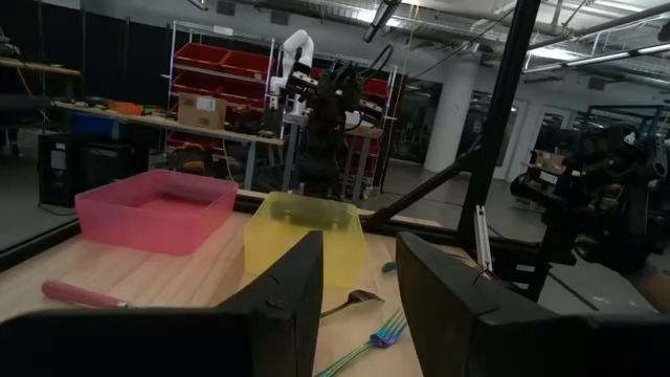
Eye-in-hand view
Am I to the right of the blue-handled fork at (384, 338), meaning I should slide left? no
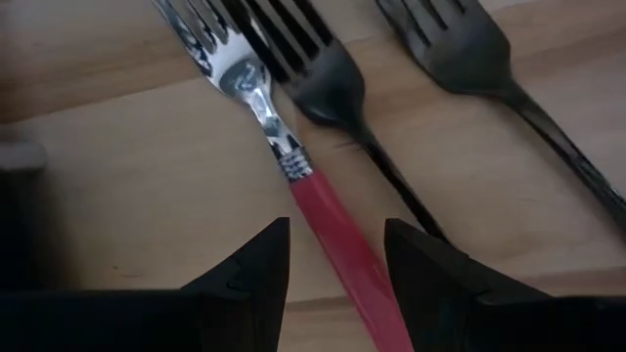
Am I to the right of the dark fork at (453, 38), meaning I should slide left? no
